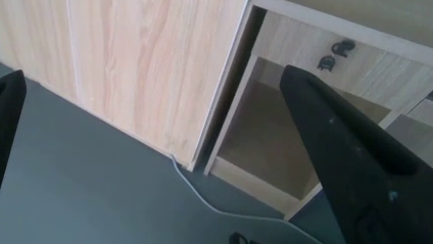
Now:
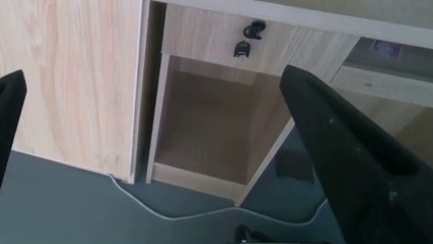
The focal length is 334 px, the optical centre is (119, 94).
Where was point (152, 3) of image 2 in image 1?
[254, 8]
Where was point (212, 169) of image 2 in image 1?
[270, 177]
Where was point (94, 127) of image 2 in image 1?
[172, 108]
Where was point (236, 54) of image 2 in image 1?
[320, 67]
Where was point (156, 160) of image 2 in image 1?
[219, 154]
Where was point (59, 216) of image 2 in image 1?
[121, 180]
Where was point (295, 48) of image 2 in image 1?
[380, 72]
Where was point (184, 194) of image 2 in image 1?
[236, 194]
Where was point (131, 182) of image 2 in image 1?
[190, 169]
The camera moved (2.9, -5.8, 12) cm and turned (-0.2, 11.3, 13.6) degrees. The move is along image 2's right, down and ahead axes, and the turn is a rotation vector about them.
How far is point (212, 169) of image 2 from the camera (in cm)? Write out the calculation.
In image 1: (270, 177)
Lens distortion: small
With the camera's turn undone = (270, 177) rotated by (0.2, -11.3, -13.6) degrees = (210, 142)
Parallax in y = 142 − 169 = -27 px
Pixels from centre = 142 − 94 = 48 px
Depth = (focal length × move down − pixels from centre × move ahead) / parallax = (334 × (-5.8) − 48 × 12) / (-27) = (-1937.2 − 576) / (-27) = -2513.2 / (-27) = 93.1 cm
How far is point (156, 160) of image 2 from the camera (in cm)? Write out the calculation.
In image 1: (219, 154)
Lens distortion: small
With the camera's turn undone = (219, 154) rotated by (0.2, -11.3, -13.6) degrees = (161, 134)
Parallax in y = 134 − 160 = -26 px
Pixels from centre = 134 − 94 = 40 px
Depth = (focal length × move down − pixels from centre × move ahead) / parallax = (334 × (-5.8) − 40 × 12) / (-26) = (-1937.2 − 480) / (-26) = -2417.2 / (-26) = 93.0 cm
